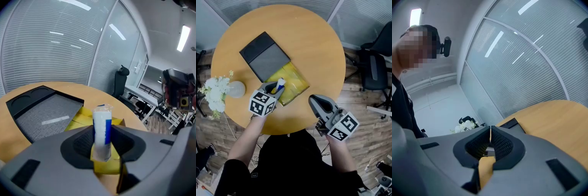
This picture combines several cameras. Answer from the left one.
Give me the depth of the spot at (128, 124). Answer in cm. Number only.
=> 26.7
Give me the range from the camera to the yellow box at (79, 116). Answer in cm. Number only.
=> 23.8
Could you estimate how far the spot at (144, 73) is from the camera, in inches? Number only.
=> 94.5
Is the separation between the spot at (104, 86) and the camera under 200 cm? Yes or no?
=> yes
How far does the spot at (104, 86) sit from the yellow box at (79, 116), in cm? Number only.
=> 92.9
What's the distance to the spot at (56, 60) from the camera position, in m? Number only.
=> 0.458
